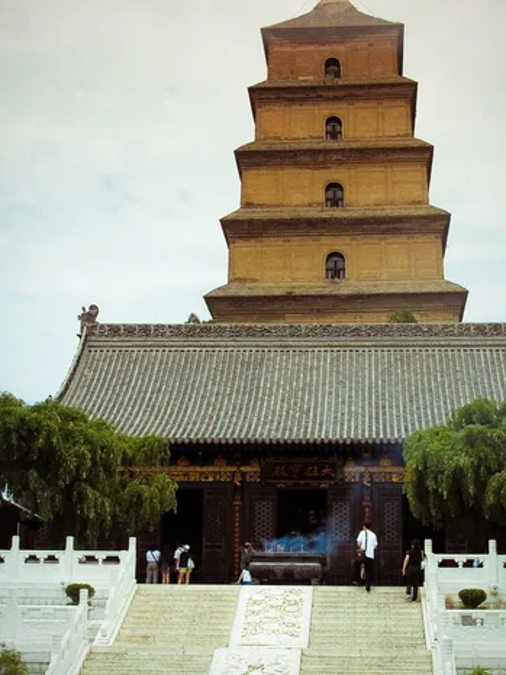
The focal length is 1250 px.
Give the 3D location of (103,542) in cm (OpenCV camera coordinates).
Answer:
(-314, 431, 2646)

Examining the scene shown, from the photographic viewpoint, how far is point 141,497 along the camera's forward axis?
23175mm

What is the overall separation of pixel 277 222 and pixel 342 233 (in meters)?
1.97

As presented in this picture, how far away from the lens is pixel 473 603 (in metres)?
18.4

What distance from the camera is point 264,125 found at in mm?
39122

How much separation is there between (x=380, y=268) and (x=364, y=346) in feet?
17.5

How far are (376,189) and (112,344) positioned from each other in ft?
33.0

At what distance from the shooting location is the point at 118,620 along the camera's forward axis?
1855 centimetres

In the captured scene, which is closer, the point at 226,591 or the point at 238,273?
the point at 226,591

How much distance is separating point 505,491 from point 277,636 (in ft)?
15.4

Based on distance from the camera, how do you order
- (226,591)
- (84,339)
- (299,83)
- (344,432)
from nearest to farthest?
1. (226,591)
2. (344,432)
3. (84,339)
4. (299,83)

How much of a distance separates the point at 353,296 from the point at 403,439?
10071 millimetres

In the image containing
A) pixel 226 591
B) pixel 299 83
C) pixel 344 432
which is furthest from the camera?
pixel 299 83

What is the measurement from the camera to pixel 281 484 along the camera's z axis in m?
27.5

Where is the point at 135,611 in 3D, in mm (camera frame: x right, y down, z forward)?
(-1796, 4203, 19269)

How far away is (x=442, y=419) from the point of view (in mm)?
28136

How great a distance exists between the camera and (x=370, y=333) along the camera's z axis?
32040mm

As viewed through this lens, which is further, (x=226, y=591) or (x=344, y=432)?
(x=344, y=432)

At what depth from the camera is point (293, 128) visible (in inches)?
1530

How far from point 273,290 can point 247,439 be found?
10192 mm

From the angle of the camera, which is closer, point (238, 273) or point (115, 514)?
point (115, 514)

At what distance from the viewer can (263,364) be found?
1239 inches

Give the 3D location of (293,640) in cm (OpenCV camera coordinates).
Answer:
(58, 433, 1794)
